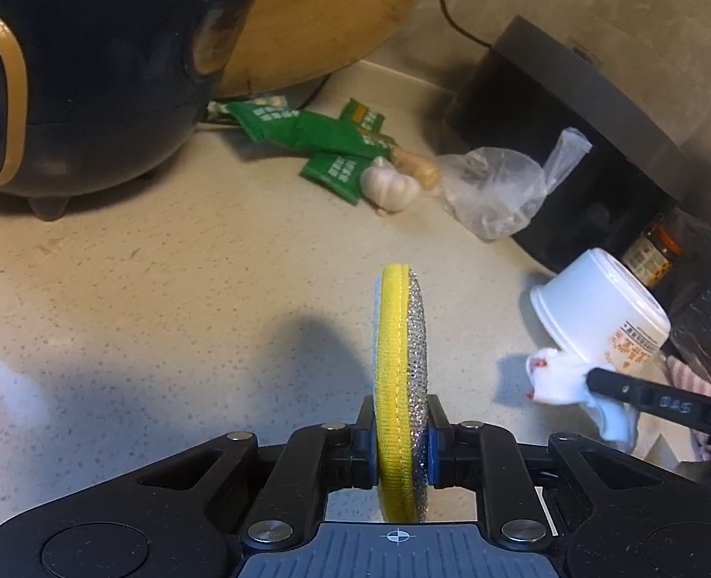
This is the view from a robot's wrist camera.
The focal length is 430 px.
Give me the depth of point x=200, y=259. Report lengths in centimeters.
25.6 cm
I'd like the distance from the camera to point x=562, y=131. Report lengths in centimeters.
38.9 cm
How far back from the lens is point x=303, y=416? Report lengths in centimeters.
21.5 cm
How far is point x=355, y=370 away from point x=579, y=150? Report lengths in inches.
12.6 in
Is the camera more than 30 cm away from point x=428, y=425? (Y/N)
N
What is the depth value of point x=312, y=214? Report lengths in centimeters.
34.0 cm
